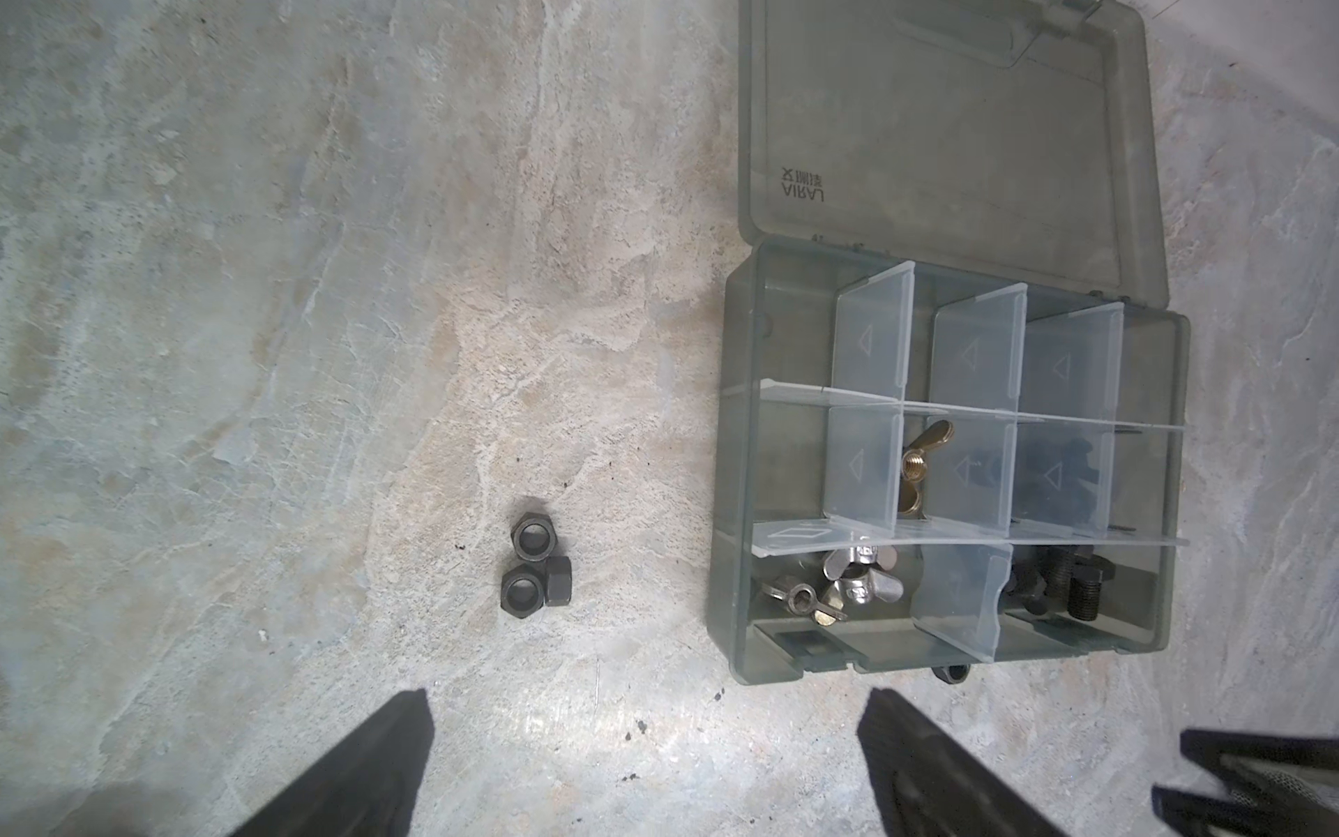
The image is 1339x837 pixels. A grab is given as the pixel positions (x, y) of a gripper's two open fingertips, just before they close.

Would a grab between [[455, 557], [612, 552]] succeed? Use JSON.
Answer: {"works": true}

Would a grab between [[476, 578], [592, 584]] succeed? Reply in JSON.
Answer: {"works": true}

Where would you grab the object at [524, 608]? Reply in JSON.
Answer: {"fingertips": [[480, 564], [590, 560]]}

